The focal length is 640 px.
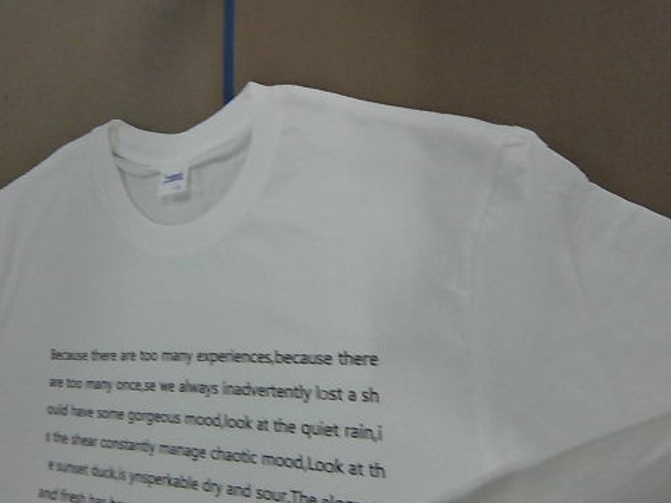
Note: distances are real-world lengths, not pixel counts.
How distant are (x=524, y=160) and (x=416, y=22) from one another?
0.403ft

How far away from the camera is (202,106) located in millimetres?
508

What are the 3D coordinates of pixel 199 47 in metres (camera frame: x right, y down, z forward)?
(-0.110, -0.164, 0.514)

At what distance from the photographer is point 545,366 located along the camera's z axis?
1.198 ft

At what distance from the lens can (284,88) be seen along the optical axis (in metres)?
0.47

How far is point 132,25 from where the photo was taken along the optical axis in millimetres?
552

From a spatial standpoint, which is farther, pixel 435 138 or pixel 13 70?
pixel 13 70

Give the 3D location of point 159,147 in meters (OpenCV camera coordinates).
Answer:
(-0.143, -0.084, 0.523)

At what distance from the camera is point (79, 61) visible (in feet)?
1.91

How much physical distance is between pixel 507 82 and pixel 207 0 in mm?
263

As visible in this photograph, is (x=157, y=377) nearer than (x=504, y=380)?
No

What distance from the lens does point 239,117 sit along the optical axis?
19.15 inches

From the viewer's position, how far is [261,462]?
0.45 m

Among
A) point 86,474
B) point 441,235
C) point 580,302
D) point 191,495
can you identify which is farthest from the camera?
point 86,474

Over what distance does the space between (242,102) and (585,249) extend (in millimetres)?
271

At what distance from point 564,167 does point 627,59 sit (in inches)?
2.75

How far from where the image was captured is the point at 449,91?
0.41 m

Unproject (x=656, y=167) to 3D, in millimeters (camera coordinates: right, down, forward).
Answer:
(175, -46, 344)

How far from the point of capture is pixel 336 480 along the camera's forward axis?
41.8cm

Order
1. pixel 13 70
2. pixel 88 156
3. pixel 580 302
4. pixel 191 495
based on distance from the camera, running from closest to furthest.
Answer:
pixel 580 302, pixel 191 495, pixel 88 156, pixel 13 70

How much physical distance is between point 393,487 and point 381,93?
0.25m

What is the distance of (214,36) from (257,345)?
0.24 meters

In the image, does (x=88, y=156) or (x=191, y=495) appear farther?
(x=88, y=156)
